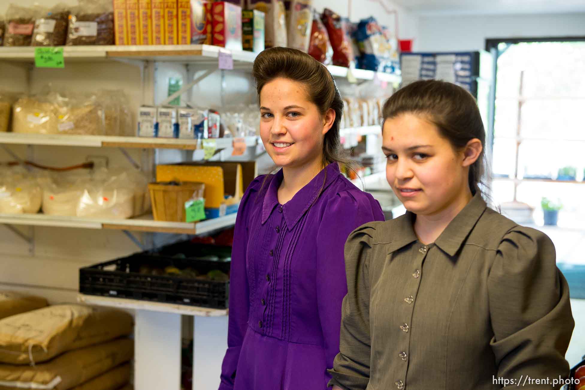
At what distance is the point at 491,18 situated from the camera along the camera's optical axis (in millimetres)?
7758

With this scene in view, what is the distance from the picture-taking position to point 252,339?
1661mm

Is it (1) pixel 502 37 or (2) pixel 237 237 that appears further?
(1) pixel 502 37

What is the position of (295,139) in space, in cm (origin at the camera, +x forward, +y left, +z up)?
(158, -1, 14)

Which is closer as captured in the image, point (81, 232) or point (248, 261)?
point (248, 261)

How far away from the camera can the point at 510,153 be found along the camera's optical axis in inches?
339

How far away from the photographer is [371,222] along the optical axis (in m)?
1.40

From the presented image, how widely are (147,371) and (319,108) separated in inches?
72.2

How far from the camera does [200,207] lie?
2.77m

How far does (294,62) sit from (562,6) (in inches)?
250

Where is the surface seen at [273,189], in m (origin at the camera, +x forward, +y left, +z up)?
(1.75, 0.05, 0.02)

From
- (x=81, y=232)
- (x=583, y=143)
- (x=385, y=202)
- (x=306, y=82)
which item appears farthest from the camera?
(x=583, y=143)

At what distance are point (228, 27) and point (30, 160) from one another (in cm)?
144

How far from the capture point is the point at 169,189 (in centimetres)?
271

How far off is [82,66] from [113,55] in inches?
24.5

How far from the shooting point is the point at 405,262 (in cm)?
127

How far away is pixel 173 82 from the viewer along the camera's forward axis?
10.5 ft

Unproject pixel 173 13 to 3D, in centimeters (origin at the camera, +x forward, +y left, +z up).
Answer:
(270, 51, 78)

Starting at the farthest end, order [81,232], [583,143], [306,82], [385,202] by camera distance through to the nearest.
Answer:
[583,143] > [385,202] > [81,232] > [306,82]

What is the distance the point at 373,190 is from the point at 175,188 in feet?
9.89

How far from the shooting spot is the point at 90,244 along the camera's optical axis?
3379 mm

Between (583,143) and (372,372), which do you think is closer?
(372,372)

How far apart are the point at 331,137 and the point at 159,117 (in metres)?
1.24
